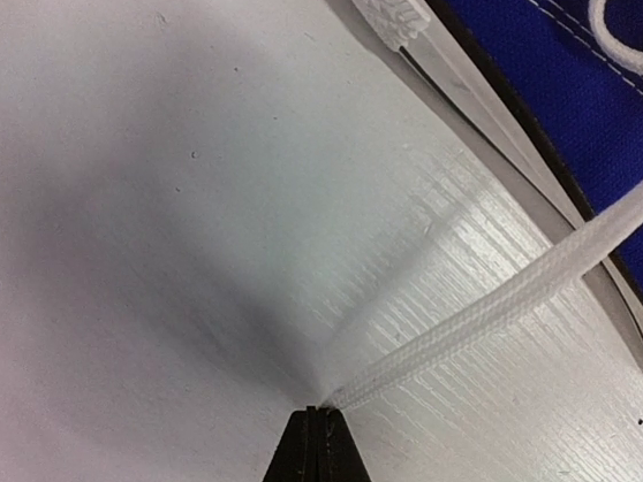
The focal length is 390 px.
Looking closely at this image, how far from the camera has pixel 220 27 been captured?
91 mm

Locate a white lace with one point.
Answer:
(504, 295)

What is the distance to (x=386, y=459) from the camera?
110mm

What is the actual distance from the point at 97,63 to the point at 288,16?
5.8 centimetres

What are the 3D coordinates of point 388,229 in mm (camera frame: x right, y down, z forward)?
(17, -3, 97)

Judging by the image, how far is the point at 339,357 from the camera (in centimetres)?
10.5

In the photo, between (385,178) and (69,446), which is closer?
(385,178)

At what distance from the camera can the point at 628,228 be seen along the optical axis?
0.213ft

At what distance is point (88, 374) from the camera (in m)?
0.113

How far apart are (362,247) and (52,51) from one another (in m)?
0.114

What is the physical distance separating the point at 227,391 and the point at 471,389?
72mm

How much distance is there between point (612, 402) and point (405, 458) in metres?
0.076

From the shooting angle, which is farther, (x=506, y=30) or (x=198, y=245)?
(x=198, y=245)

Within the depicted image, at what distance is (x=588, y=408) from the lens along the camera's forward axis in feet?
0.340

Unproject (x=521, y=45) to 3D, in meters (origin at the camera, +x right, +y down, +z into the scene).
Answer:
(0.037, -0.036, 0.060)

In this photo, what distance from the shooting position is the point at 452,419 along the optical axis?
10.6cm

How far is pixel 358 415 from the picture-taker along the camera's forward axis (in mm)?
108

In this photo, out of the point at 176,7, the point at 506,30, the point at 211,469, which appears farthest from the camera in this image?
the point at 211,469
